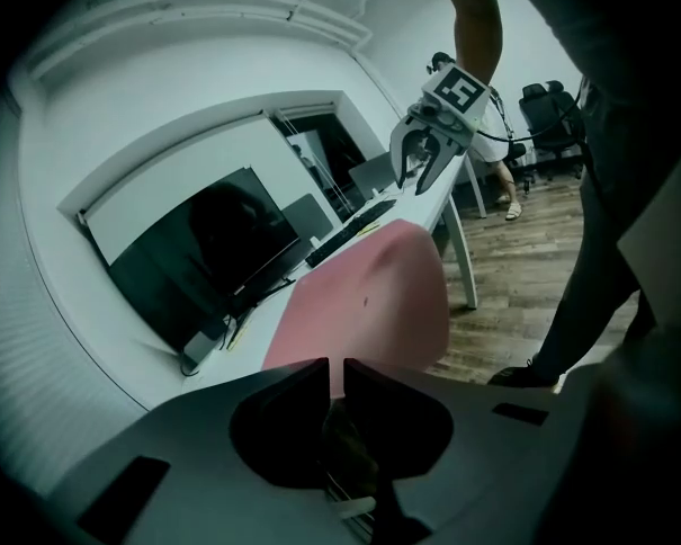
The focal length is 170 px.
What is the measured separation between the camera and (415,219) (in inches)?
16.73

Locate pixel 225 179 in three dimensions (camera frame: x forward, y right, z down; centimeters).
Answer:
(49.9, -41.0, -33.5)

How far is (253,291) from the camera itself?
2.233 ft

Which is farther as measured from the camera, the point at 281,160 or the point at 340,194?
the point at 340,194

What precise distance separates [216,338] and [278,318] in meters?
0.389

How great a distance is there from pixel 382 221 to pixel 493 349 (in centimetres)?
83.5

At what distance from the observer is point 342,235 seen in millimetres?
658

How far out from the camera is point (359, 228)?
0.632m

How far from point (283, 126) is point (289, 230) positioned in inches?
43.48

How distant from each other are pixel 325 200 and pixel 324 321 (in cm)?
108.1

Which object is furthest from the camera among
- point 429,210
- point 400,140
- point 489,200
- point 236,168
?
point 489,200

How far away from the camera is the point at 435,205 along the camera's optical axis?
17.08 inches

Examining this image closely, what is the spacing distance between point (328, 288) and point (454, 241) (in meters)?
0.668

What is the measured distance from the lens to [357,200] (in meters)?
1.483

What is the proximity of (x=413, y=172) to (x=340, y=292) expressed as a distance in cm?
83.1

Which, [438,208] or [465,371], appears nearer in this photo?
[438,208]

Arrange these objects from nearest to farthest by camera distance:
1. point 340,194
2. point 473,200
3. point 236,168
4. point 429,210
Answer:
point 429,210 → point 236,168 → point 340,194 → point 473,200

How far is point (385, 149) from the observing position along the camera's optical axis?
1.425 metres

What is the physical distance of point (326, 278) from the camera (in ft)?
1.441

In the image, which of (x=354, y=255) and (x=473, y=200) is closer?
(x=354, y=255)

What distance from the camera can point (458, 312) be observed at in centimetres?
91.3

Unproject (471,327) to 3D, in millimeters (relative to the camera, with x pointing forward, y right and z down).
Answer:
(794, 738, 306)

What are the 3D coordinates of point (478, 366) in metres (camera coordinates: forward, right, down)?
(0.622, 0.673, 0.454)
